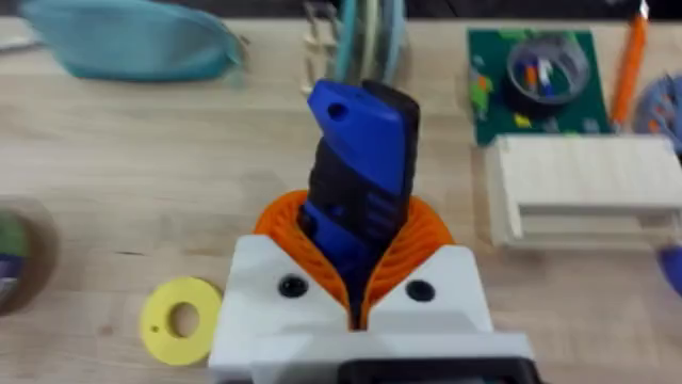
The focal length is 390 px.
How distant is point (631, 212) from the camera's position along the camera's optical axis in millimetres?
425

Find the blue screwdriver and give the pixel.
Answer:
(362, 149)

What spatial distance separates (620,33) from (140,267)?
70.9 centimetres

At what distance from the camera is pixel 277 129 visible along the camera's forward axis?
0.513 metres

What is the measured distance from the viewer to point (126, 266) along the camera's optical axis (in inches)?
17.90

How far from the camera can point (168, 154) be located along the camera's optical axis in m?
0.501

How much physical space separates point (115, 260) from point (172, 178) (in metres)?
0.115

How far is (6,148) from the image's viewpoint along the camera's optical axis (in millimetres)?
505

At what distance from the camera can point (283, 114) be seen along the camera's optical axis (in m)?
0.520

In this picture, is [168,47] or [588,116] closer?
[168,47]

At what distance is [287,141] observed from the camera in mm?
507

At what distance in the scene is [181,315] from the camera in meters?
0.433

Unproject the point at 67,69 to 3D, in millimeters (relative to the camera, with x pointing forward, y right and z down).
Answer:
(500, -358, -149)

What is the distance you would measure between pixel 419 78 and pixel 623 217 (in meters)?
0.295

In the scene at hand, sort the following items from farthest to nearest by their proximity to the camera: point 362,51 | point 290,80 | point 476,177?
point 290,80
point 476,177
point 362,51

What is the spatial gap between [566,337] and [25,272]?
618 millimetres

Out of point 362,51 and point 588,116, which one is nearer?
point 362,51

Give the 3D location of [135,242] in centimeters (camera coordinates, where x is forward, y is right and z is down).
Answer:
(46.4, -25.0, 6.8)
